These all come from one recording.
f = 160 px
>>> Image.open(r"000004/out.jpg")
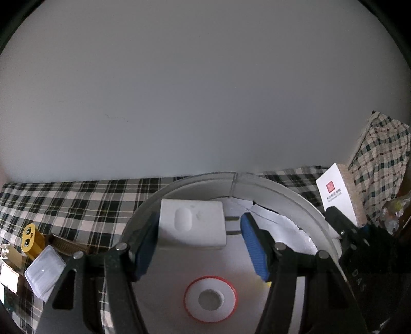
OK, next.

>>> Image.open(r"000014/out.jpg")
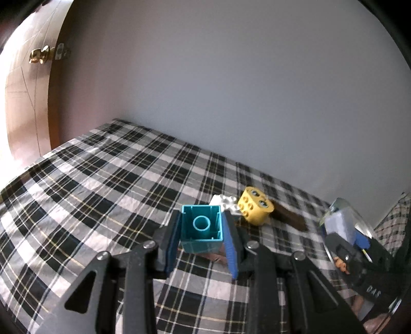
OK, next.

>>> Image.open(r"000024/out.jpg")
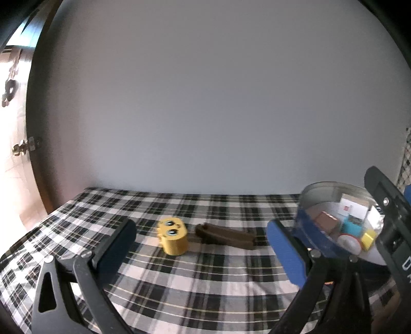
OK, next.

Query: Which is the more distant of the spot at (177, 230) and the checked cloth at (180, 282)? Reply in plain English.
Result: The spot at (177, 230), it's more distant.
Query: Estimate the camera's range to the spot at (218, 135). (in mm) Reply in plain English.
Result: Depth: 352 mm.
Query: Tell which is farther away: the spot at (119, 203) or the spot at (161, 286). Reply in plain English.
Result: the spot at (119, 203)
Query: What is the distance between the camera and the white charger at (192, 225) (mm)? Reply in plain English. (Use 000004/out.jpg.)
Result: 103 mm, roughly.
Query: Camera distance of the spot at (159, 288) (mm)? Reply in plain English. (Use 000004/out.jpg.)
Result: 140 mm.
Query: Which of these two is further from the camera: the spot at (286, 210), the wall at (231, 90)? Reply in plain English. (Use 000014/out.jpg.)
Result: The wall at (231, 90) is further.
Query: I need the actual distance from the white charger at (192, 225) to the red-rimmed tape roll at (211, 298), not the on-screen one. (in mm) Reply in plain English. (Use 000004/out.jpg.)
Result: Looks like 95 mm.
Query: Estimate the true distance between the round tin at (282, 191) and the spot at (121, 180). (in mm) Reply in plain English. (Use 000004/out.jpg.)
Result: About 303 mm, straight-line.
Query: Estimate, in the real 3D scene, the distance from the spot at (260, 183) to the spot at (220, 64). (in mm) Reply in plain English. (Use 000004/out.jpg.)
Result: Estimated: 204 mm.
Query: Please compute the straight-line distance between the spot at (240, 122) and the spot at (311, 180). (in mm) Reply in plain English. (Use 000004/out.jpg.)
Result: 269 mm
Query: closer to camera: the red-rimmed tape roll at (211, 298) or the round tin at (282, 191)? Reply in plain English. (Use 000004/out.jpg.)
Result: I'd say the red-rimmed tape roll.
